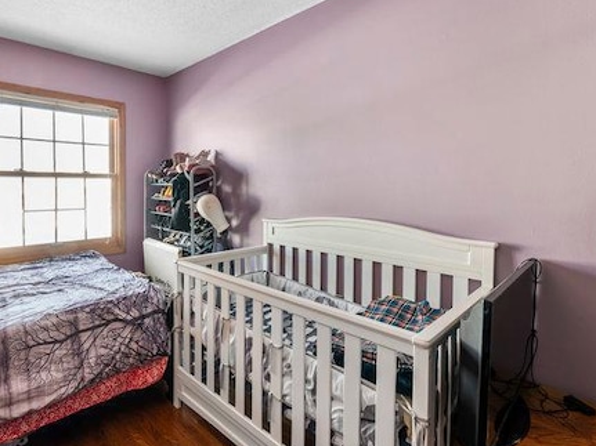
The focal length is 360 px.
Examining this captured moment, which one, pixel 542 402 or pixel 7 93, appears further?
pixel 7 93

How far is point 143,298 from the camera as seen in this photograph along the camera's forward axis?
1957mm

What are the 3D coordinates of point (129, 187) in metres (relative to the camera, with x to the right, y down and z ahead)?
(-1.54, -0.33, 3.11)

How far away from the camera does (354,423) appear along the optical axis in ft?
4.11

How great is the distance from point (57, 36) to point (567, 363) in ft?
11.0

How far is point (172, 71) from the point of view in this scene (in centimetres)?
310

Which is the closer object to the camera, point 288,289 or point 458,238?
point 458,238

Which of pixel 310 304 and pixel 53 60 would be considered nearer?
pixel 310 304

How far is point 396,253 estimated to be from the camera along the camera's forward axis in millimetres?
1877

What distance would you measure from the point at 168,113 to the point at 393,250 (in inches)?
98.7

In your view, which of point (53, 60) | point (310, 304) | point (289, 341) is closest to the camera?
point (310, 304)

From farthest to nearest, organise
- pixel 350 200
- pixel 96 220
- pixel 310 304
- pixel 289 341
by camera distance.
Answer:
pixel 96 220
pixel 350 200
pixel 289 341
pixel 310 304

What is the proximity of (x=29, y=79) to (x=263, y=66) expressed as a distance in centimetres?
178

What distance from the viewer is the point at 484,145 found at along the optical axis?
5.36 ft

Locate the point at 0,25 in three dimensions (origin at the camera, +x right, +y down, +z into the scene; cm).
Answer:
(-198, -131, 209)

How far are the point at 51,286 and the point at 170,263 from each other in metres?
0.74

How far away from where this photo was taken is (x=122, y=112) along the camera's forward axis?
9.77ft

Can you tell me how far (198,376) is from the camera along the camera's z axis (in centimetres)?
190

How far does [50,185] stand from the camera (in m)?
2.70

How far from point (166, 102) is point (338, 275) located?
236cm

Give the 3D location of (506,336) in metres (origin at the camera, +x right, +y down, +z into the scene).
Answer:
(0.75, 0.40, 1.46)

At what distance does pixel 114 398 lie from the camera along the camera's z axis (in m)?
2.03

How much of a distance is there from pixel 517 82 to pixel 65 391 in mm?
2353
